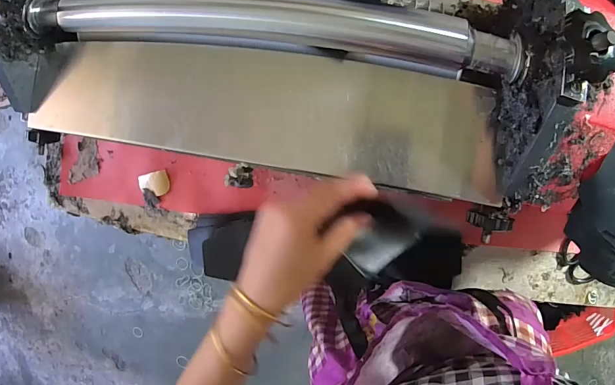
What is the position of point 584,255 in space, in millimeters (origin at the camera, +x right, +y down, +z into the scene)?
(268, 61, 321)

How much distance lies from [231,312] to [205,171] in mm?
289

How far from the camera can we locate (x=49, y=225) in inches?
54.85

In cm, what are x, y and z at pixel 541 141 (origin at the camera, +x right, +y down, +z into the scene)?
(17.2, -3.7, 25.9)

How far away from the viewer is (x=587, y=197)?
283 millimetres

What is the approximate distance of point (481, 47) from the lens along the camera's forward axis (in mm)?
279

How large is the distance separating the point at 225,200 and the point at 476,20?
0.392 m

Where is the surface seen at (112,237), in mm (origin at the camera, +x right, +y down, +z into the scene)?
(-721, 167, 1369)

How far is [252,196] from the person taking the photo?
0.546 m

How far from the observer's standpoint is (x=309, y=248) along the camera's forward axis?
0.297m

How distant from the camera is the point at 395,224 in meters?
0.332

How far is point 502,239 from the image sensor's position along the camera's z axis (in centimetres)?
51.0

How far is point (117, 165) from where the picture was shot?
1.873ft

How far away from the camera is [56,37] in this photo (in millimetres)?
364
